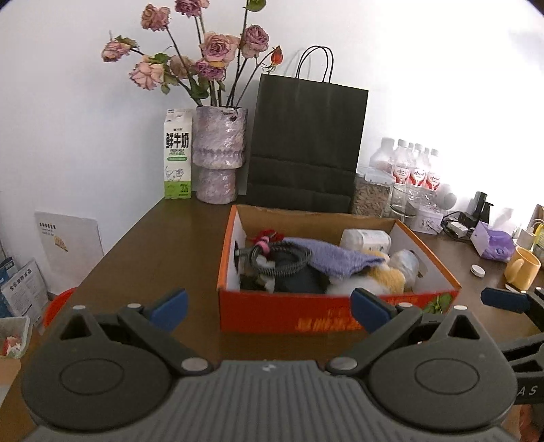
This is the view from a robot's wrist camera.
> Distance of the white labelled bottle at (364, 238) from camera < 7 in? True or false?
False.
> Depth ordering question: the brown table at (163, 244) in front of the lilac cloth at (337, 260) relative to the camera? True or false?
False.
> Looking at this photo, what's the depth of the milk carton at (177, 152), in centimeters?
58.1 cm.
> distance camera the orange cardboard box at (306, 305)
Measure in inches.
10.1 in.
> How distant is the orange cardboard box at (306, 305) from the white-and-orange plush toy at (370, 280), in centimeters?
11.0 cm.
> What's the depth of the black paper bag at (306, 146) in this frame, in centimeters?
55.9 cm.
